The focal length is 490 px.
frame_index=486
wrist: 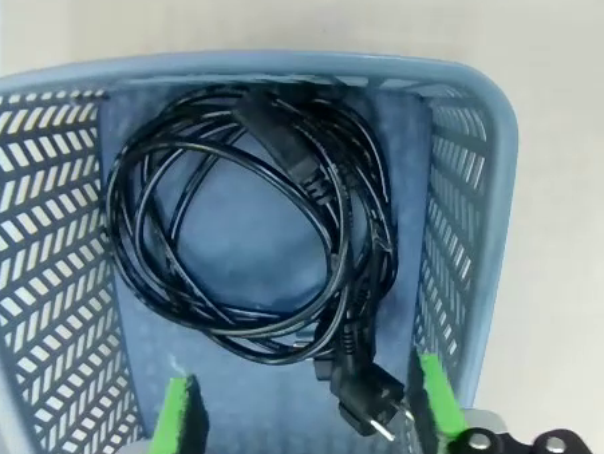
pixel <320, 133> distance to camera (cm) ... 24
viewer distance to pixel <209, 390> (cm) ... 34
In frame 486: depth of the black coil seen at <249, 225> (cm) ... 29
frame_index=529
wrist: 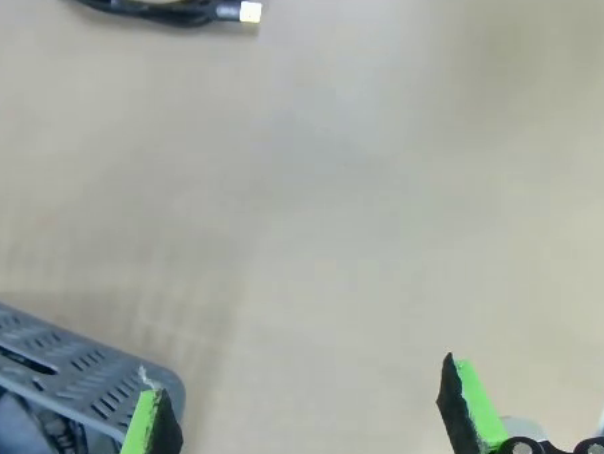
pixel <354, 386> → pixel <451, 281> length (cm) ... 10
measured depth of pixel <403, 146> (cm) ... 31
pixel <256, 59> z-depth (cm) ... 31
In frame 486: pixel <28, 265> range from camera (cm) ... 23
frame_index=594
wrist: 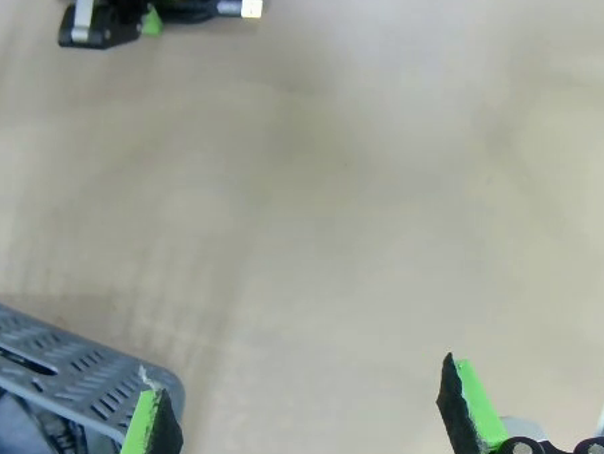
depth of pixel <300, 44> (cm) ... 32
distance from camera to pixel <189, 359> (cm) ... 31
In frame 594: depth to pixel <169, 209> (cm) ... 31
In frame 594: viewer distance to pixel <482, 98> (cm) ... 32
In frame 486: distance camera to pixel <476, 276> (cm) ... 16
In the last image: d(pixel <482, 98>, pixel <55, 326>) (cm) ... 34
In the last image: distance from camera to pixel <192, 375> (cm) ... 31
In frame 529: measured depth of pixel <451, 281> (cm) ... 31
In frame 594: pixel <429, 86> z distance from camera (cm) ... 32
